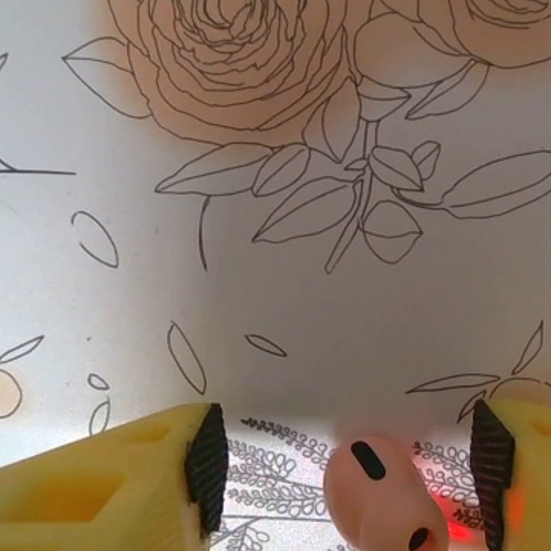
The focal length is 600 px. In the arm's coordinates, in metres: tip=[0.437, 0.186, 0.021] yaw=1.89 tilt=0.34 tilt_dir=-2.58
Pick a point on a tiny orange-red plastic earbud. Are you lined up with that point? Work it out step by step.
Tiny orange-red plastic earbud: at (384, 511)
Spot straight below the gripper: (352, 413)
Error right in the picture ≈ 0.005 m
Error up in the picture ≈ -0.008 m
Picture right, in the arm's axes = (cos(yaw), sin(yaw)) = (cos(1.89), sin(1.89)) = (-0.314, 0.949)
Picture up, in the arm's axes = (-sin(yaw), cos(yaw)) = (-0.949, -0.314)
Move = error right × picture right + error up × picture up = 0.005 × (-0.314, 0.949) + (-0.008) × (-0.949, -0.314) = (0.006, 0.007) m
Target = tip + move = (0.437, 0.186) + (0.006, 0.007) = (0.443, 0.193) m
Distance to move = √(0.006² + 0.007²) = 0.009 m
Lined up (within 0.02 m)? 0.009 < 0.02, so yes
